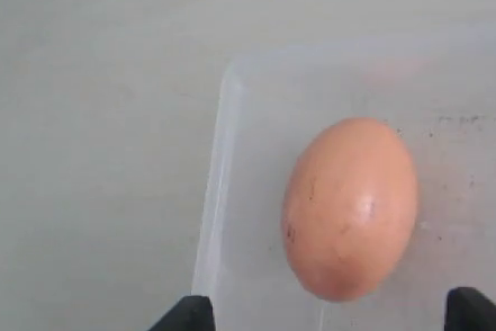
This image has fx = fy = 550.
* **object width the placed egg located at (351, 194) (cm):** 3.9
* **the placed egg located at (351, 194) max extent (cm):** 5.6
